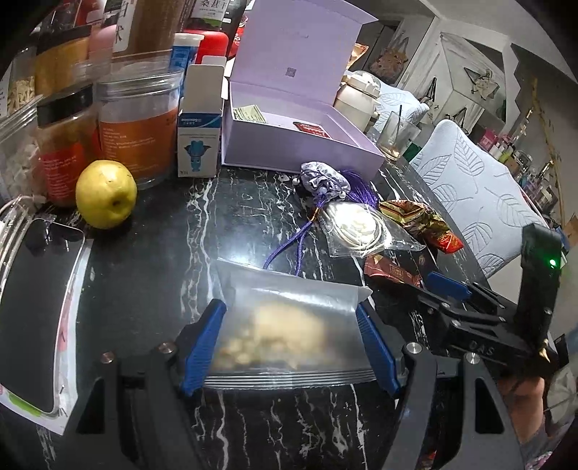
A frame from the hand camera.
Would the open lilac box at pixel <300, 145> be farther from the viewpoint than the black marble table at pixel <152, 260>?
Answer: yes
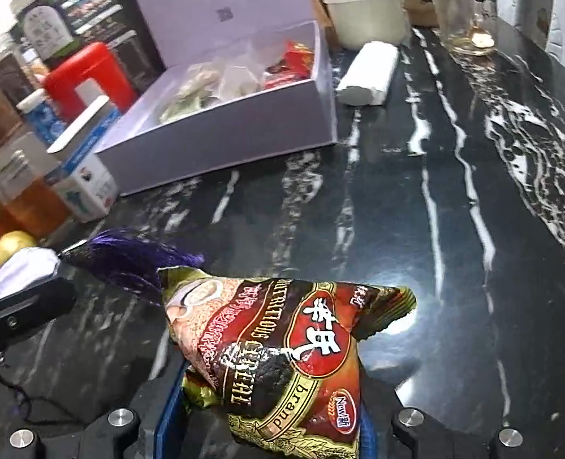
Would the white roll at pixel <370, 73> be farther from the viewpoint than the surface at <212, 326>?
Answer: yes
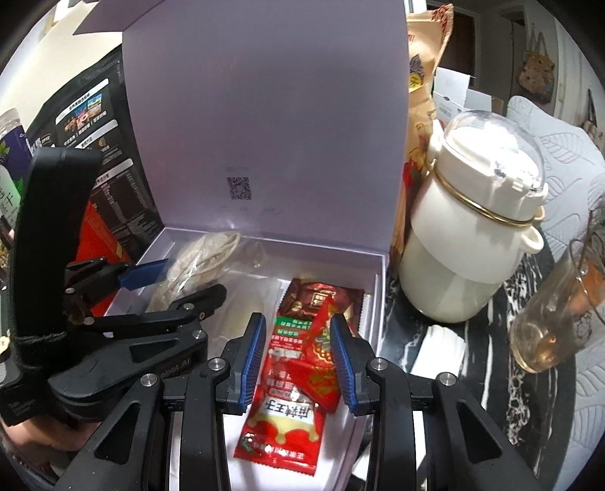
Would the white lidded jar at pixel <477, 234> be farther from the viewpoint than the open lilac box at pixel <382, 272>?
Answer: no
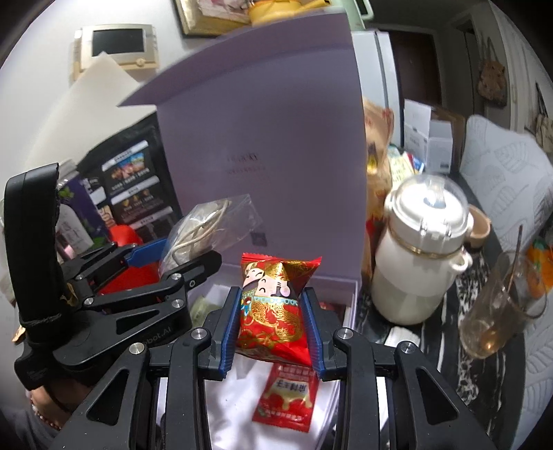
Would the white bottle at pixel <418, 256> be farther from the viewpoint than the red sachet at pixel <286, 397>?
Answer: no
